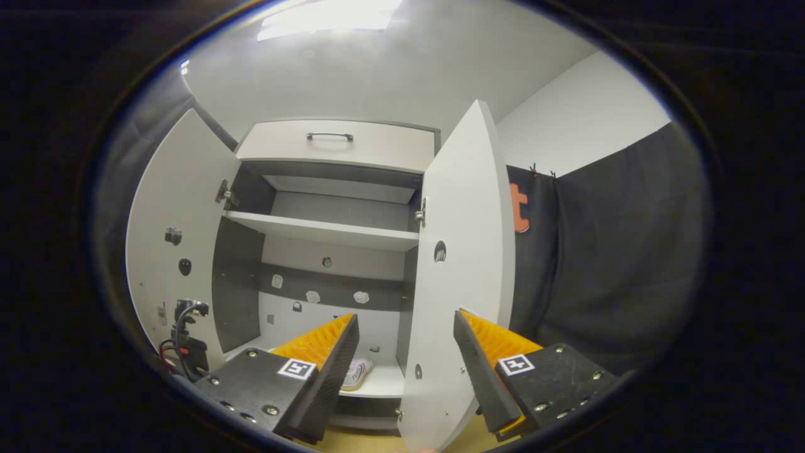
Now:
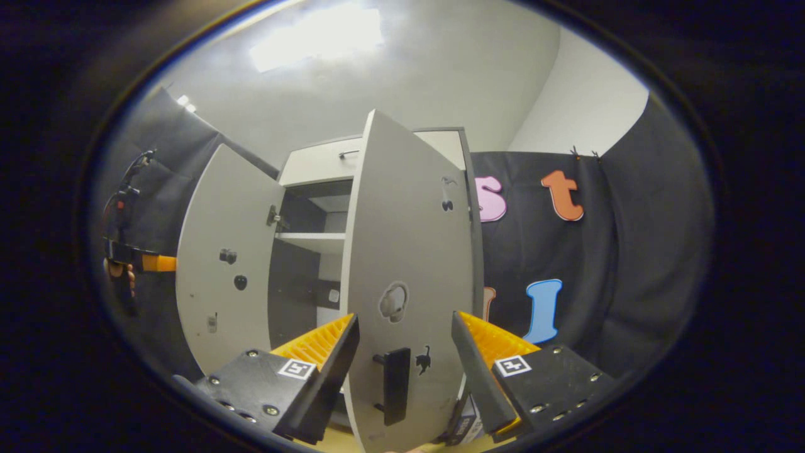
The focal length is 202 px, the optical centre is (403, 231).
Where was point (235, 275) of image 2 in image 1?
[180, 258]
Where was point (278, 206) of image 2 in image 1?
[231, 181]
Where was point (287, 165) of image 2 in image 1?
[247, 137]
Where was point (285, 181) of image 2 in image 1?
[242, 154]
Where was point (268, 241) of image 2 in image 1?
[215, 220]
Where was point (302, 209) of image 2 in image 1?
[251, 186]
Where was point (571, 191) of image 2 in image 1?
[521, 205]
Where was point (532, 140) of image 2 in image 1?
hidden
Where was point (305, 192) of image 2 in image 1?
[261, 168]
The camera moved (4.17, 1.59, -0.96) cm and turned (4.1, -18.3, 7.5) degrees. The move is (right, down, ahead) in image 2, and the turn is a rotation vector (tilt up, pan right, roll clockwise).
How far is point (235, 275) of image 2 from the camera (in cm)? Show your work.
Same point in image 1: (180, 258)
Lens distortion: too large to triangulate
Depth by eye ≈ 30.3 cm
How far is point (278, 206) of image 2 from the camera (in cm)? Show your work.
Same point in image 1: (231, 181)
Lens distortion: too large to triangulate
Depth by eye ≈ 45.0 cm
